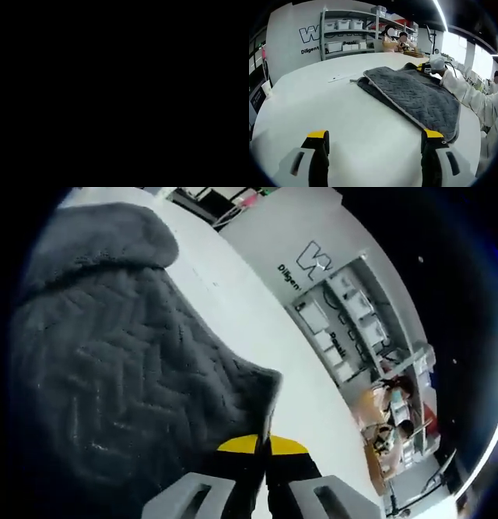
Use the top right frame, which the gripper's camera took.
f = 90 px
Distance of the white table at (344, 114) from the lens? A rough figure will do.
The depth is 18 centimetres.
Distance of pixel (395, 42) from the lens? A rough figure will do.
The depth is 137 centimetres.
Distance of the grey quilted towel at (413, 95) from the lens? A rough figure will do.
The depth is 21 centimetres.
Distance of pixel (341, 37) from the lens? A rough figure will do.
The depth is 209 centimetres.
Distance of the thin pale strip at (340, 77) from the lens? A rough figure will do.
The depth is 36 centimetres.
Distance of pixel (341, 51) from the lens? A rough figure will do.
The depth is 186 centimetres.
